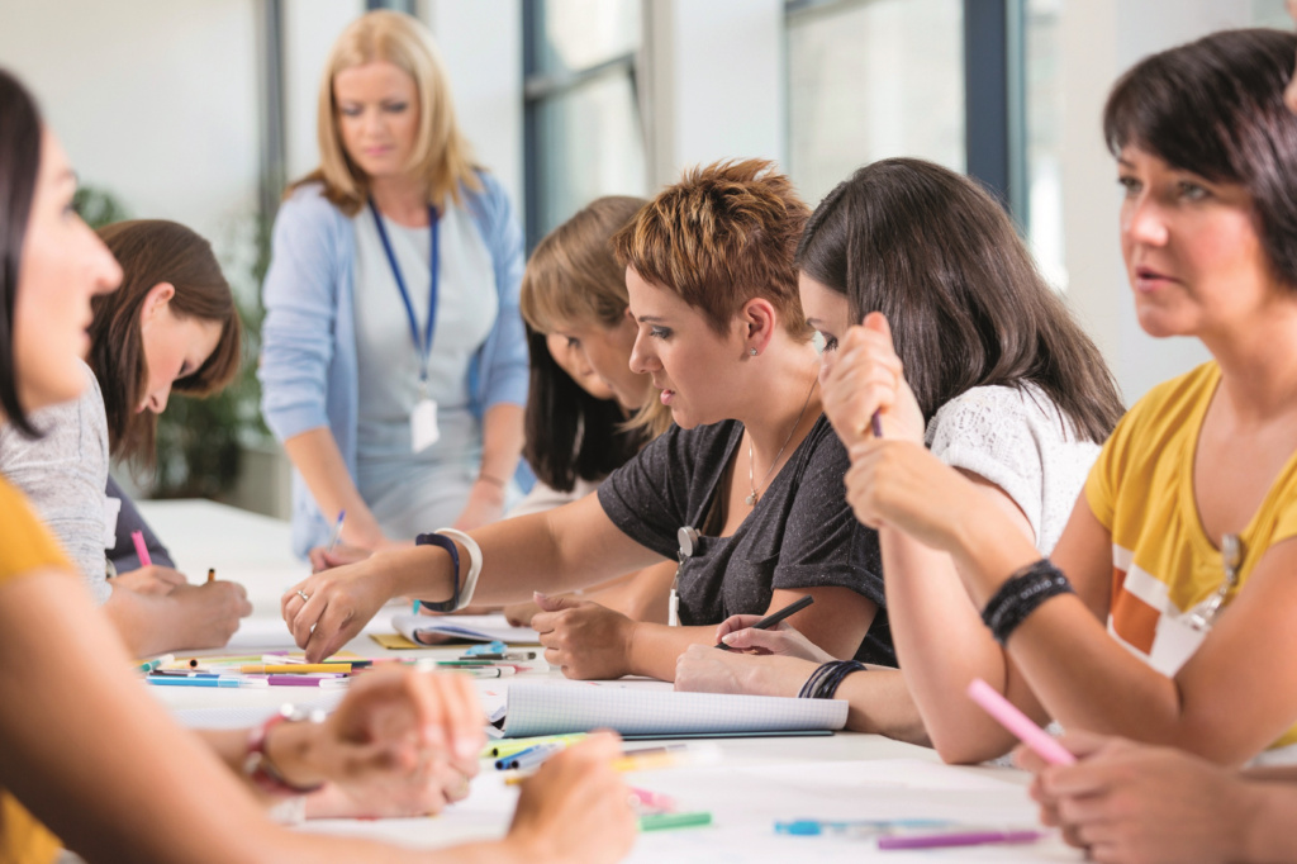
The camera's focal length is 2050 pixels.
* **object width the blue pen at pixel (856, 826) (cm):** 1
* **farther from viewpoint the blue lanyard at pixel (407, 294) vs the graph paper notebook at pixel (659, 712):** blue lanyard
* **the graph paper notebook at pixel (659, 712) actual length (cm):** 27
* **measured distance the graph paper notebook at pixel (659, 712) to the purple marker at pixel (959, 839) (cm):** 35
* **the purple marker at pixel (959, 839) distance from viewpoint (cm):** 133
